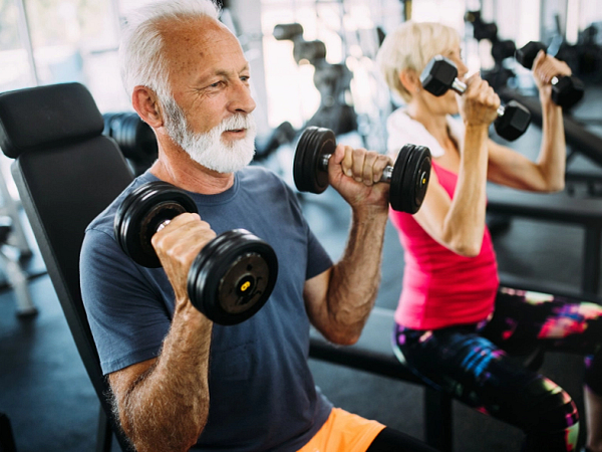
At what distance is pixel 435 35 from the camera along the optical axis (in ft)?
4.95

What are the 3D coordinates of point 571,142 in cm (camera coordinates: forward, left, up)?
(302, -141, 44)

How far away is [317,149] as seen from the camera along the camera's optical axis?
46.8 inches

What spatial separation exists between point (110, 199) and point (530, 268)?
260cm

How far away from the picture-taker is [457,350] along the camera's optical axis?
4.56ft

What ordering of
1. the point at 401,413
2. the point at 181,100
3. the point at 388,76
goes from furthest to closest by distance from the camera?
1. the point at 401,413
2. the point at 388,76
3. the point at 181,100

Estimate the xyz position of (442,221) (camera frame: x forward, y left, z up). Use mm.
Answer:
(1376, -335, 11)

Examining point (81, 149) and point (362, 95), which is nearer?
point (81, 149)

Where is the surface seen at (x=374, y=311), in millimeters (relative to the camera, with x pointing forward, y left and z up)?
(1870, -236, -275)

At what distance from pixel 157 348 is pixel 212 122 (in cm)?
42

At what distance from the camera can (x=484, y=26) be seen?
9.41ft

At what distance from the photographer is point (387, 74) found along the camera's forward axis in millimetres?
1606

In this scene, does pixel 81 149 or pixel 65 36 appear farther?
pixel 65 36

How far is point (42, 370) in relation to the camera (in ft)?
8.37

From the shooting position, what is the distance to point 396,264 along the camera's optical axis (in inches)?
137

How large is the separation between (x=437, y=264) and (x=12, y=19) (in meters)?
4.43

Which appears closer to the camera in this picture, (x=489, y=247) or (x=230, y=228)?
(x=230, y=228)

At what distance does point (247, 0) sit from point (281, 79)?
1097mm

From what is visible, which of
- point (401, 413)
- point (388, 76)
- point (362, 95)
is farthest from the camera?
point (362, 95)

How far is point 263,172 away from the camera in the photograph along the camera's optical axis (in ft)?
4.24

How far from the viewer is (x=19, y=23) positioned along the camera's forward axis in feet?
14.3

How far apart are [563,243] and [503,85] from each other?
105 cm

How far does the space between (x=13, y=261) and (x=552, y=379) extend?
8.71ft
